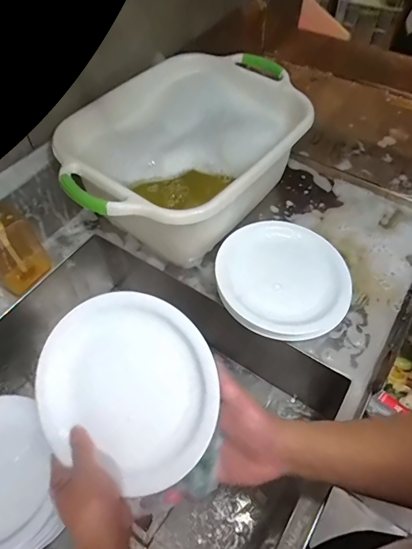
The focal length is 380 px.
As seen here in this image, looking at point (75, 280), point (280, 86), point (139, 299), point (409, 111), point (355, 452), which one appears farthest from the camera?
point (409, 111)

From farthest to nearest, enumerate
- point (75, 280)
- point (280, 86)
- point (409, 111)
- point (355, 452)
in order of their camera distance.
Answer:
point (409, 111), point (75, 280), point (280, 86), point (355, 452)

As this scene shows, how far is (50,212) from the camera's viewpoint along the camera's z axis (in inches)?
27.73

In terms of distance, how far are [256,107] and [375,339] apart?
461mm

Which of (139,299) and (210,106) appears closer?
(139,299)

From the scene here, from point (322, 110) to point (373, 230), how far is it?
0.373 metres

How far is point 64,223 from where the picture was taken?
0.760 meters

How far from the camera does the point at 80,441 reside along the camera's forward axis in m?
0.454

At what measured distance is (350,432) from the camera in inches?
15.52

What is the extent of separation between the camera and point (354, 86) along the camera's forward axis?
1.009 meters

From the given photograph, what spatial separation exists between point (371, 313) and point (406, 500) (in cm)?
32.7

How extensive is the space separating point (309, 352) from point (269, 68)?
21.51 inches

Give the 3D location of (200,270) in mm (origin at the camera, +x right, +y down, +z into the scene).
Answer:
(-11, -7, 693)

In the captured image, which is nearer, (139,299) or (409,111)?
(139,299)

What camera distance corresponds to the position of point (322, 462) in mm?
396

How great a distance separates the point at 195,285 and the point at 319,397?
1.073 feet

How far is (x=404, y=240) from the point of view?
2.388 feet

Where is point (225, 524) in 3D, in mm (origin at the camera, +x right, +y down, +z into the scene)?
(33, 427, 643)

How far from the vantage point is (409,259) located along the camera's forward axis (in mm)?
720

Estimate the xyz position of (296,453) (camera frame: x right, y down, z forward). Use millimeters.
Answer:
(97, 192, 404)

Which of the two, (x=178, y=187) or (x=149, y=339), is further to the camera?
(x=178, y=187)

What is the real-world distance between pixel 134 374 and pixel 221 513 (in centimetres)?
36.4
